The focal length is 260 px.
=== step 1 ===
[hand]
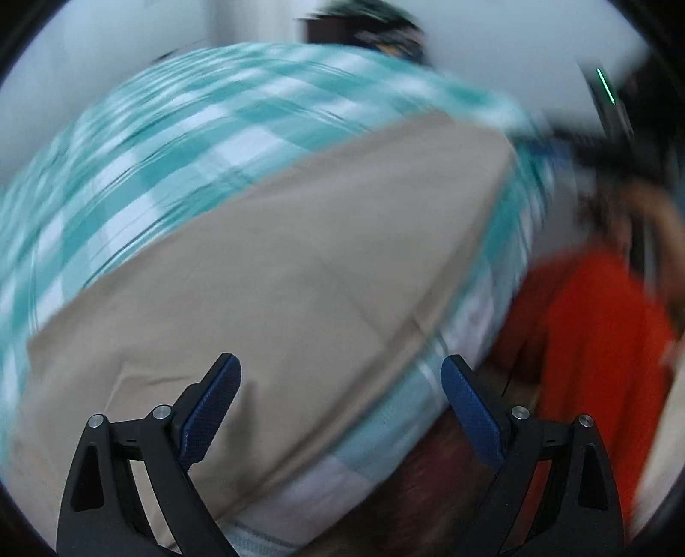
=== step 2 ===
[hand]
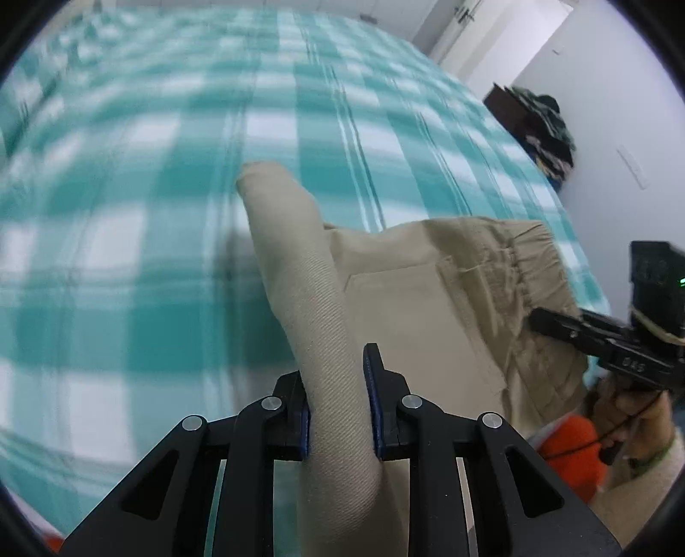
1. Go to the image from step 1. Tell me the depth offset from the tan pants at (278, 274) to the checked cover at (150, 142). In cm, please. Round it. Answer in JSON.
{"result_cm": 16}
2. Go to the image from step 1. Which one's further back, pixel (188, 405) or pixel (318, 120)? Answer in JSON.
{"result": "pixel (318, 120)"}
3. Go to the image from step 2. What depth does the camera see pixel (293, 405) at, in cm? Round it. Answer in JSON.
{"result_cm": 8}
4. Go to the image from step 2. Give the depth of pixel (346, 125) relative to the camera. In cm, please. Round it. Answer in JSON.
{"result_cm": 39}
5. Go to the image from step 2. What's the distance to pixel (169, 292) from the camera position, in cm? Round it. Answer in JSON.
{"result_cm": 21}
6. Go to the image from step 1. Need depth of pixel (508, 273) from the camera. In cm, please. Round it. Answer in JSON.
{"result_cm": 23}
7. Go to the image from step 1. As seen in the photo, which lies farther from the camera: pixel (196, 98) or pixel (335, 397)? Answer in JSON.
{"result": "pixel (196, 98)"}
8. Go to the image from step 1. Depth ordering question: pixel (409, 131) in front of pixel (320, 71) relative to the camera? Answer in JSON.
{"result": true}
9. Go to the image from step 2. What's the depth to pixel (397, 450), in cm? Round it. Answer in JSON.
{"result_cm": 6}
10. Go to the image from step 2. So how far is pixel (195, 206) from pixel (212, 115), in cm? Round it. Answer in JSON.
{"result_cm": 19}
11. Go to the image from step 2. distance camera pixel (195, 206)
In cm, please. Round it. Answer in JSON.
{"result_cm": 25}
